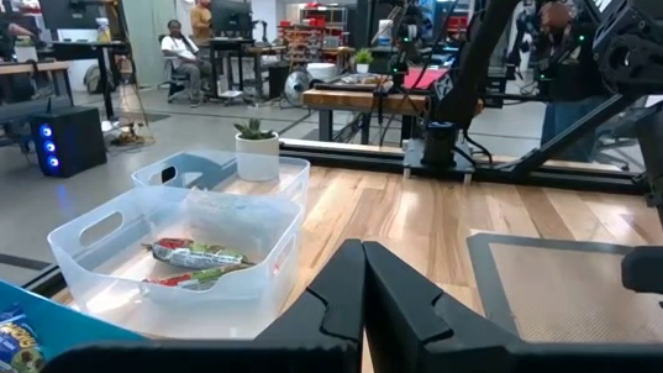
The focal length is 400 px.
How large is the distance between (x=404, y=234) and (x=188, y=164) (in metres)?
0.356

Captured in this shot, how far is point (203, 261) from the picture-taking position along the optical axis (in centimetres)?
39.1

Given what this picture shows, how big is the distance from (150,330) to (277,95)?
196.32 inches

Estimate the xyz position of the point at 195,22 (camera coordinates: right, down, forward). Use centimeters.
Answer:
(-156.9, -189.1, 462.2)

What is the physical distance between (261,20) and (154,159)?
8.298 ft

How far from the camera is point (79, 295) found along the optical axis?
33.8cm

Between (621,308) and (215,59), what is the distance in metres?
4.970

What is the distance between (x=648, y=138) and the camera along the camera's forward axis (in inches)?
12.01

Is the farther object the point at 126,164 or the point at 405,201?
the point at 126,164

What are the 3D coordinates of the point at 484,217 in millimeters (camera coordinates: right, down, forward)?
(225, 46, 587)

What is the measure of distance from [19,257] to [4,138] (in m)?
1.913

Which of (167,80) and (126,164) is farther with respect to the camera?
(167,80)

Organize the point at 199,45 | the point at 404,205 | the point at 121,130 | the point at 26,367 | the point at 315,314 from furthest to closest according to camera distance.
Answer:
the point at 199,45 > the point at 121,130 > the point at 404,205 > the point at 26,367 > the point at 315,314

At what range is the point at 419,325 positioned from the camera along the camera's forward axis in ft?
0.202

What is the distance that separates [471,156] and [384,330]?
757mm

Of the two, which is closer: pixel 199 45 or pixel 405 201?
pixel 405 201

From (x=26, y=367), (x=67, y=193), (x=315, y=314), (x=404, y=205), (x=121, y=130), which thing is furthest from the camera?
(x=121, y=130)

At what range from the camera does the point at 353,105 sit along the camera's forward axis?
5.603 ft

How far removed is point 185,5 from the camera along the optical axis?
4.764m

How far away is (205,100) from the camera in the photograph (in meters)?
5.109

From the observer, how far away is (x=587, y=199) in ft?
2.160

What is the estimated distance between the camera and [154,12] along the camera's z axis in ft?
14.923

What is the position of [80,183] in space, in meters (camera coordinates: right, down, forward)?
(-1.797, -0.022, 2.843)
